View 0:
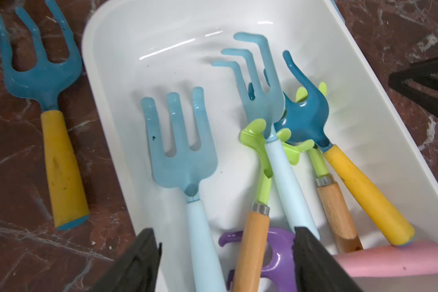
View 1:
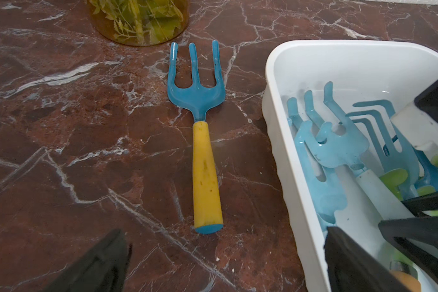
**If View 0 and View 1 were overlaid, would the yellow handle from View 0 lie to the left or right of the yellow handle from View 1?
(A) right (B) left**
B

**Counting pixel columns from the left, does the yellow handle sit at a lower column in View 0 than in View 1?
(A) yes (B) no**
A

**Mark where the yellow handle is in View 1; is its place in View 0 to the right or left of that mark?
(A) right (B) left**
B

